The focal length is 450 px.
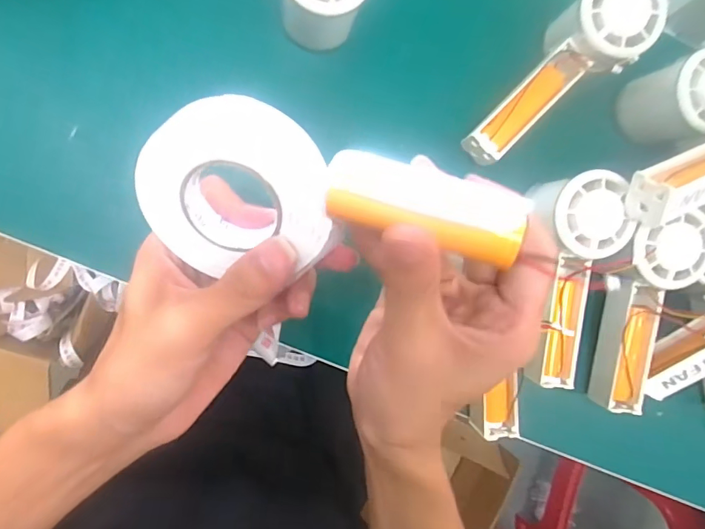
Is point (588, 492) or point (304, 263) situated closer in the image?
point (304, 263)

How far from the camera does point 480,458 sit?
932 millimetres

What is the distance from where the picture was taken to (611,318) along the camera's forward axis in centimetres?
34.8

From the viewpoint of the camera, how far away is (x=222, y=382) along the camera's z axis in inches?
9.11

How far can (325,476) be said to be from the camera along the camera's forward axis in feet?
1.220

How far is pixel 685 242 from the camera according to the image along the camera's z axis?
314mm

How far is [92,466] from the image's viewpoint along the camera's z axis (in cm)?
21.0

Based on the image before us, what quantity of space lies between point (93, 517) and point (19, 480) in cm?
8.2

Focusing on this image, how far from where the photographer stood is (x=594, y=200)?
301 mm

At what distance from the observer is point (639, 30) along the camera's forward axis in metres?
0.307

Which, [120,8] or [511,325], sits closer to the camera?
[511,325]

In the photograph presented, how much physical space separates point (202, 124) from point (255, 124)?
0.064 feet

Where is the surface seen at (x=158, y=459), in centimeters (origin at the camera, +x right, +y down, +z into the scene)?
(-14.8, 14.9, 33.5)

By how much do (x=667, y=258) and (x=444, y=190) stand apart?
23.1 cm

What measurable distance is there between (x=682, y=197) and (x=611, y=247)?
4.8 cm

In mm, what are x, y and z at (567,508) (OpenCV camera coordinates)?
(472, 536, 1008)

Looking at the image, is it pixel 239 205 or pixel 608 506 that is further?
pixel 608 506

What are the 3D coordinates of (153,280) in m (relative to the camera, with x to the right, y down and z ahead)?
(-0.089, 0.007, 0.196)

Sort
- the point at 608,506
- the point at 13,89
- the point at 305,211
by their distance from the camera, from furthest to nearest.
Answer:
the point at 608,506 → the point at 13,89 → the point at 305,211

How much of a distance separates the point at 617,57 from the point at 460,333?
23.8cm

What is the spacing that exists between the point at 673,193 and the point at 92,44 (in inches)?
15.62

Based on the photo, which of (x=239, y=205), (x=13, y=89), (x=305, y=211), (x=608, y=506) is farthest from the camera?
(x=608, y=506)

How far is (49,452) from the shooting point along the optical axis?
0.202m
